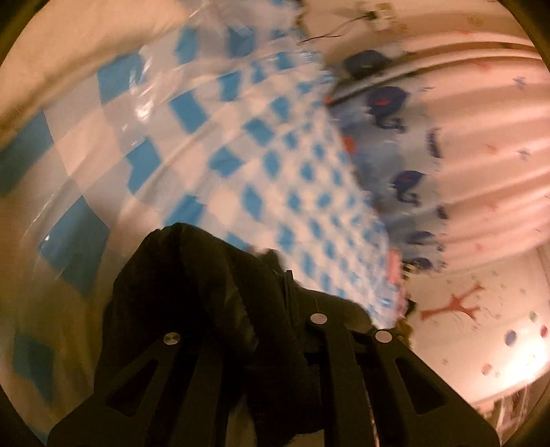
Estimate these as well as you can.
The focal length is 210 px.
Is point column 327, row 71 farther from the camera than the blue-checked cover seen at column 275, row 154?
Yes.
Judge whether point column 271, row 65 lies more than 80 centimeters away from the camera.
No.
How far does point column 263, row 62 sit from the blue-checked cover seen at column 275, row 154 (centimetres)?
22 centimeters.
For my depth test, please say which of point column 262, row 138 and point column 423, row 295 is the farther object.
Point column 423, row 295.
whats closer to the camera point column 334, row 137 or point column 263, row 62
Point column 263, row 62.
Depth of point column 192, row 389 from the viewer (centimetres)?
4 centimeters.
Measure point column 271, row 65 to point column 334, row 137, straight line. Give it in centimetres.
39 centimeters.
